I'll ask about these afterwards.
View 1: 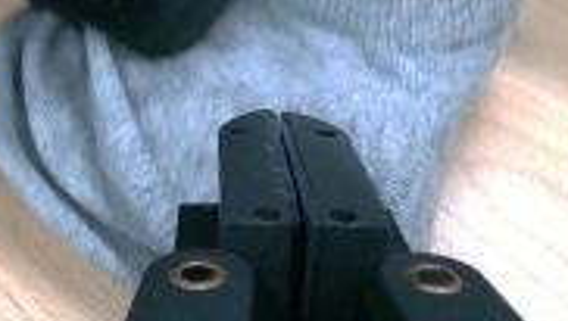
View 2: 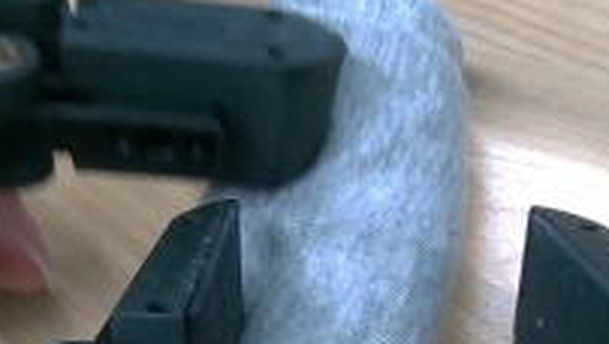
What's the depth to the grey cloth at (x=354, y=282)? approximately 90 mm
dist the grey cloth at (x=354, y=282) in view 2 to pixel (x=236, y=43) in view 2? approximately 38 mm
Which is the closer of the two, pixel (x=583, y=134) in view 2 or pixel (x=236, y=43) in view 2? pixel (x=236, y=43) in view 2
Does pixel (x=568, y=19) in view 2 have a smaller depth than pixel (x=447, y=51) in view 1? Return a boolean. false
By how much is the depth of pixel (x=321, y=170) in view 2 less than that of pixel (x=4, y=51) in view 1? 23 mm
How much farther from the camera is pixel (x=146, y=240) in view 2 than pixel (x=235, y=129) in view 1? 56 mm
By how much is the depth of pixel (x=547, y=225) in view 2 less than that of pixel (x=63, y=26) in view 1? 32 mm
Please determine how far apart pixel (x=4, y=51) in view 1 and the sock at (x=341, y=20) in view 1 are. approximately 60 mm
